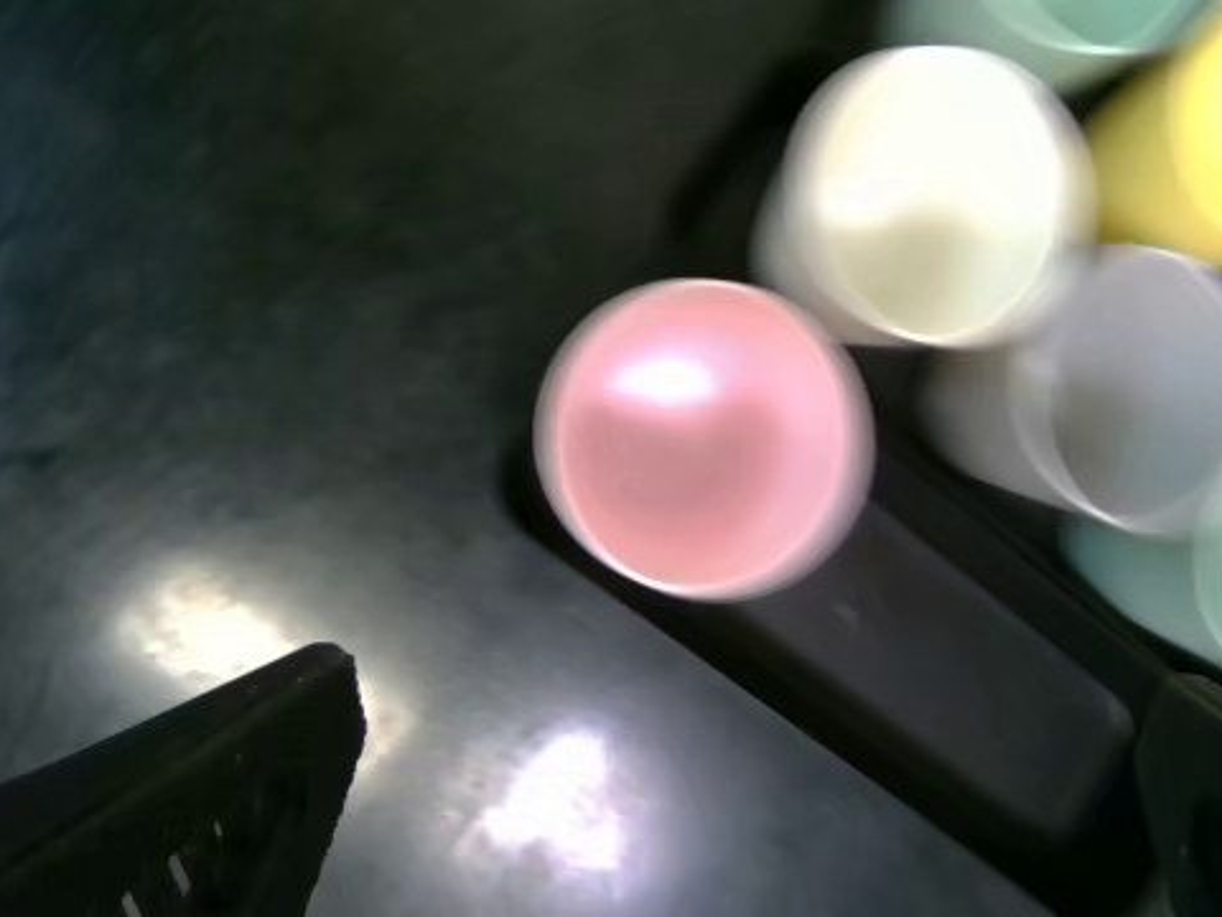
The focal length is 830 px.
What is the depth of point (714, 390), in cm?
21.4
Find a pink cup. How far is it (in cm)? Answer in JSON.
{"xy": [701, 421], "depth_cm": 21.7}
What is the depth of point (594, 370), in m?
0.20
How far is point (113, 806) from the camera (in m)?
0.06
